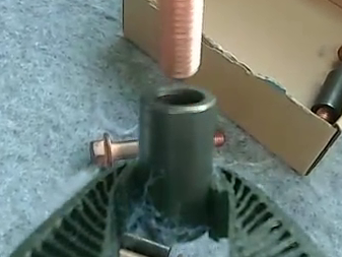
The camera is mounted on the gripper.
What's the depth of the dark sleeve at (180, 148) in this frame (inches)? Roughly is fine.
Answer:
4 in
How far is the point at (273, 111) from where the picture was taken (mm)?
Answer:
239 mm
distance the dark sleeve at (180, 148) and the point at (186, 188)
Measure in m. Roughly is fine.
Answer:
0.01 m
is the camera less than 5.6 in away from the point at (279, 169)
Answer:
no
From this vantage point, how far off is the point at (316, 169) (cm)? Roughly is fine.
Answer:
26 cm
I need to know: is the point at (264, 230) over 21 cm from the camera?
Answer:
no
